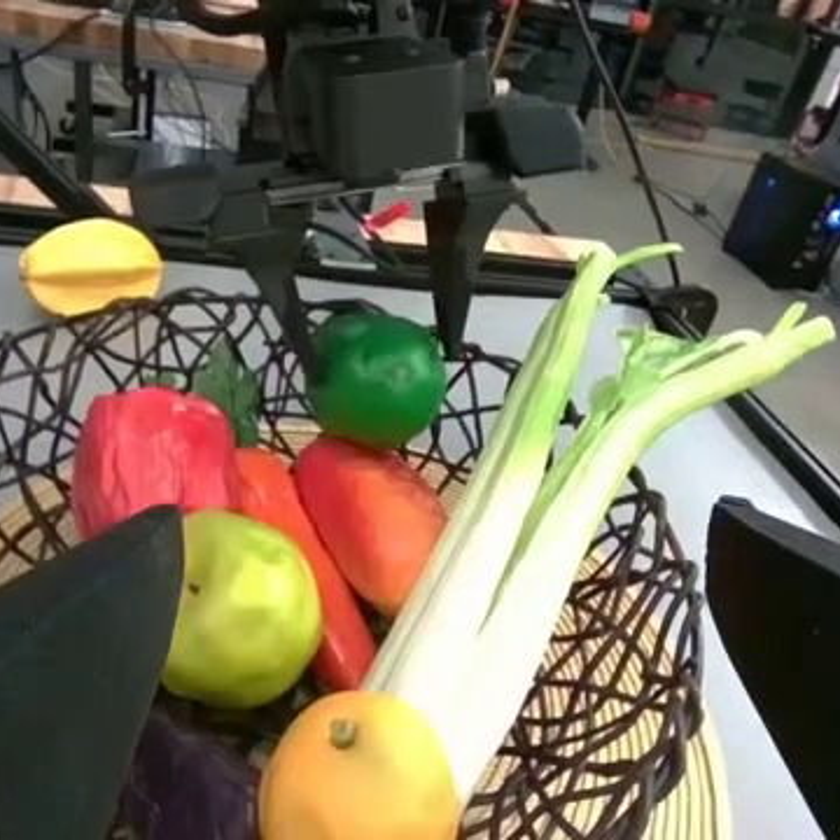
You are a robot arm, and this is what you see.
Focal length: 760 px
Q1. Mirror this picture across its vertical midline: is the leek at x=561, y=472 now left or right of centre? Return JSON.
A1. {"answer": "left"}

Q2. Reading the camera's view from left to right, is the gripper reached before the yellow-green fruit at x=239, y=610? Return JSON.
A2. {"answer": "no"}

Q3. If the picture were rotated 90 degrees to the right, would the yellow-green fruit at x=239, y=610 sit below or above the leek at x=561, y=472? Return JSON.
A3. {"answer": "above"}

